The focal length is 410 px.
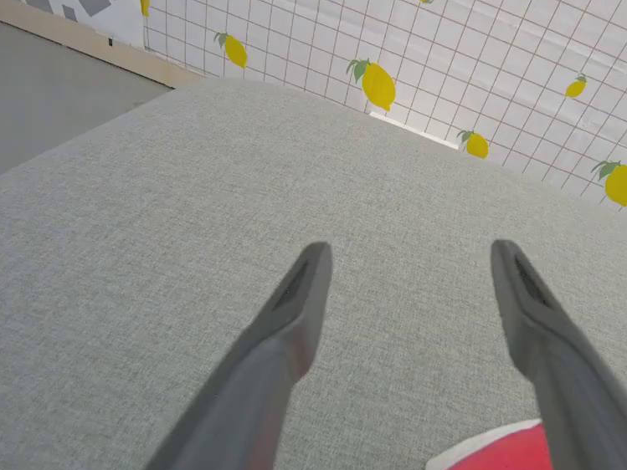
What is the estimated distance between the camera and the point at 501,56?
69.9 centimetres

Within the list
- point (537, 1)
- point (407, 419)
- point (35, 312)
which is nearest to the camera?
point (407, 419)

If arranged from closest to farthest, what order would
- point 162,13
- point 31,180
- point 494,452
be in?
point 494,452 → point 31,180 → point 162,13

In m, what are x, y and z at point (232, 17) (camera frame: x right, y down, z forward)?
(-0.159, -0.435, 0.856)

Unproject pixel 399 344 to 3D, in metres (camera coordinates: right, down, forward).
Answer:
(0.044, 0.056, 0.211)

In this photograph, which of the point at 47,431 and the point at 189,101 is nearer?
the point at 47,431

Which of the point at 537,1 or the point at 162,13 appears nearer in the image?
the point at 537,1

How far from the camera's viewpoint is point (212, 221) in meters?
0.26

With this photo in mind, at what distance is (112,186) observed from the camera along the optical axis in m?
0.28

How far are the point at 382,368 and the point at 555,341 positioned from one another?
13.6 centimetres

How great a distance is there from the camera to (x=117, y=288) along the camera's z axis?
8.56 inches

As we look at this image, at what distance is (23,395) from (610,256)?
373 mm

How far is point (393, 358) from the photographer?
20.3 centimetres

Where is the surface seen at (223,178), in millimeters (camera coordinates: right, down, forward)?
(-59, -38, 294)

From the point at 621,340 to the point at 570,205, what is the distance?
158mm

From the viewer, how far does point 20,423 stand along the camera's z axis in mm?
168

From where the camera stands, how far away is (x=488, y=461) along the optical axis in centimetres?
15.9

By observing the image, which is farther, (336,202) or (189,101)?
(189,101)

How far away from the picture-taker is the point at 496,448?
0.16 metres

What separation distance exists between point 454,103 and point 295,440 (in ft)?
2.48

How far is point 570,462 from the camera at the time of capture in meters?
0.06

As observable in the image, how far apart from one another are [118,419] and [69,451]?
1.7cm

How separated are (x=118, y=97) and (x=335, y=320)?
0.91 metres
